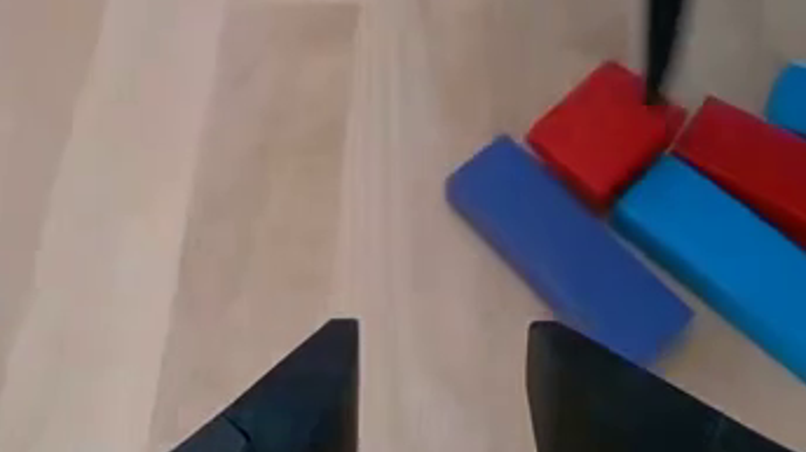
> Find the true width of the blue block at 586,275. A rough figure will do.
1 inch
> length the blue block at 586,275 please
A rough figure will do.
3 inches
